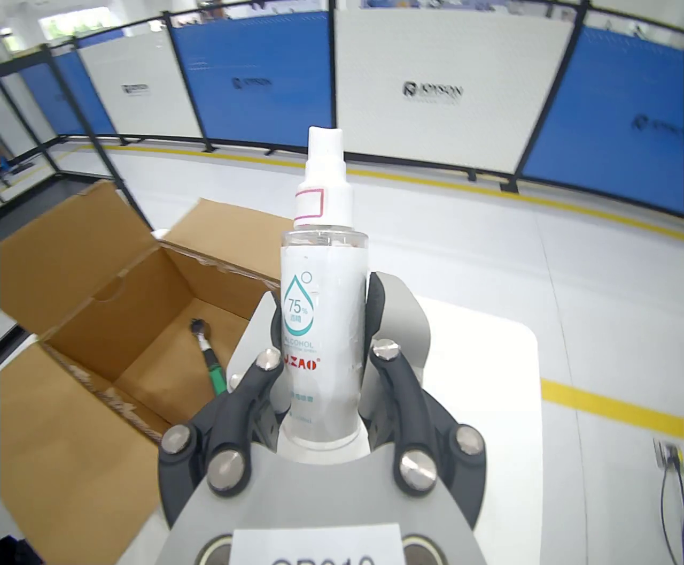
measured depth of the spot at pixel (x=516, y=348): 44.7 cm
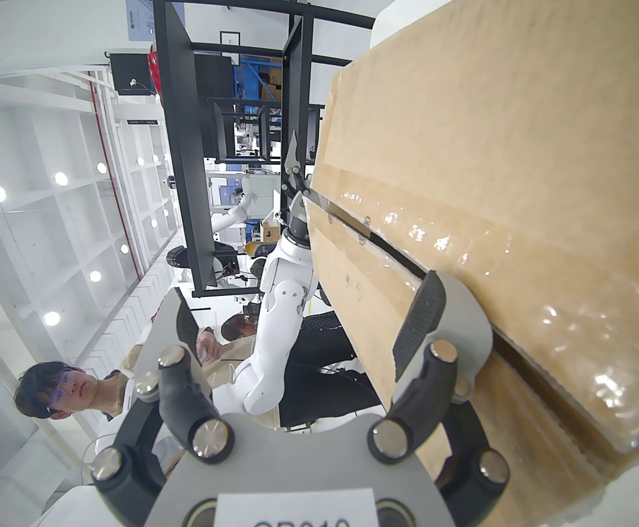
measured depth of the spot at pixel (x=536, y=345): 7.6 cm
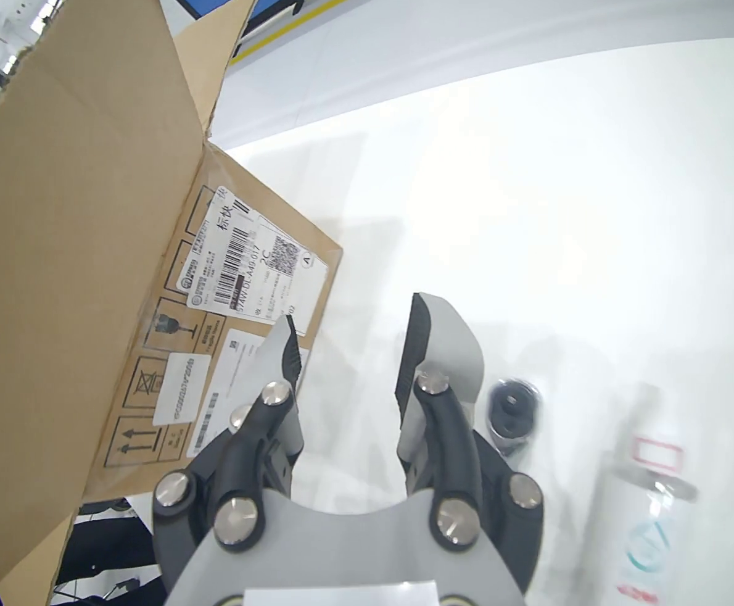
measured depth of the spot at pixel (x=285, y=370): 9.8 cm
